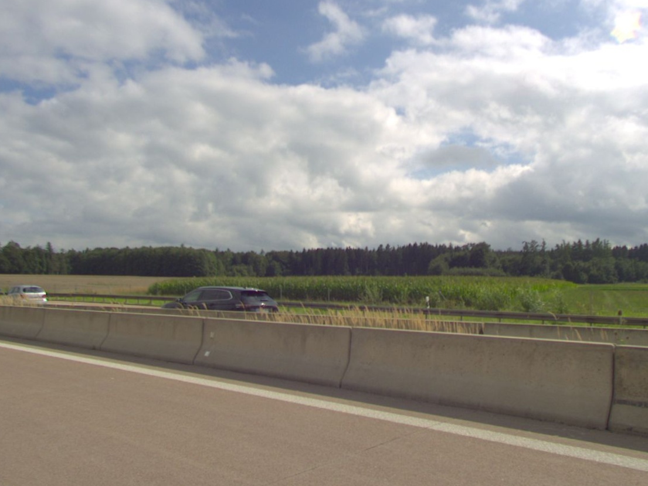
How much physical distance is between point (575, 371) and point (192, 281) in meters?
71.5

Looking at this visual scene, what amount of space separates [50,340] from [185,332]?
218 inches

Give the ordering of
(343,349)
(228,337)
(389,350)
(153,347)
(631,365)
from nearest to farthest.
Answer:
(631,365)
(389,350)
(343,349)
(228,337)
(153,347)

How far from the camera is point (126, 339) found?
39.8 feet

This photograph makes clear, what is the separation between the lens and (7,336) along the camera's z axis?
16429 mm

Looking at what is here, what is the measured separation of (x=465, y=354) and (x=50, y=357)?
885 cm

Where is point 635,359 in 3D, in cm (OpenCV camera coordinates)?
(304, 111, 555)

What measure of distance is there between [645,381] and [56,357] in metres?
10.6

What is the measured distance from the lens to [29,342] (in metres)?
15.0

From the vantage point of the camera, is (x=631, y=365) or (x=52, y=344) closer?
(x=631, y=365)

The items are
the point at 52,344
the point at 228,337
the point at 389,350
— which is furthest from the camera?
the point at 52,344

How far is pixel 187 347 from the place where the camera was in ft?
34.8

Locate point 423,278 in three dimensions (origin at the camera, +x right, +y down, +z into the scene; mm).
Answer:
(9428, 3279, 54456)

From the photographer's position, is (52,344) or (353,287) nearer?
(52,344)

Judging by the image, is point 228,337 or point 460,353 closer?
point 460,353

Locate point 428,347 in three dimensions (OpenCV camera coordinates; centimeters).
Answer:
(131, 126, 718)

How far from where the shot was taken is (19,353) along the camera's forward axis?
12.5 meters

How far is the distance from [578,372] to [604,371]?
258 mm

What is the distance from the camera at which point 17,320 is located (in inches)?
645

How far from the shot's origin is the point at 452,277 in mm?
51954

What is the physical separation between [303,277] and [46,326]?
49.8 meters

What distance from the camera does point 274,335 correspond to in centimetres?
915

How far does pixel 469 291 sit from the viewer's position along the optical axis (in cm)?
4600
